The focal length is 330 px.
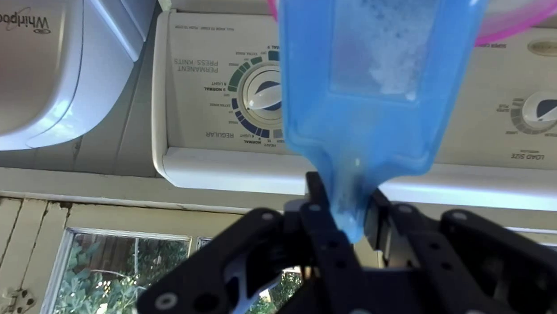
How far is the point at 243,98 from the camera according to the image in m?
0.358

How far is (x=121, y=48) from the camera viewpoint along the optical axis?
1.462 ft

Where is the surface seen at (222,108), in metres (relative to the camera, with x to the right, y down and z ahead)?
(-0.061, -0.053, 0.361)

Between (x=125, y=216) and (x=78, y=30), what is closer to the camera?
(x=78, y=30)

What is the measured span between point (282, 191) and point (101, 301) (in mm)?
448

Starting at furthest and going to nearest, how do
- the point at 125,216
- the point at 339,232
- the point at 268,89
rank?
the point at 125,216, the point at 268,89, the point at 339,232

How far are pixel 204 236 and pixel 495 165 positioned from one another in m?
0.464

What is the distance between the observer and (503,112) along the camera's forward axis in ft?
1.151

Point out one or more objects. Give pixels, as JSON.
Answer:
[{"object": "scoop", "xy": [360, 131]}]

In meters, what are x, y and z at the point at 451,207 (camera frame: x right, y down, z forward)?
(0.219, 0.065, 0.415)

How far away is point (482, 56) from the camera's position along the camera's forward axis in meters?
0.344

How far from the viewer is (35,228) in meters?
0.606

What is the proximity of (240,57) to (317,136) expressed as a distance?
22.4 centimetres

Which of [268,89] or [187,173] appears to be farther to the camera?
[187,173]

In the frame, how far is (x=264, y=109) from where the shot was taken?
0.354m

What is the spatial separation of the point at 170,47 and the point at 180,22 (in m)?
0.029

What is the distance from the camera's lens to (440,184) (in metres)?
0.360

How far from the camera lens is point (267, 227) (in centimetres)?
11.2
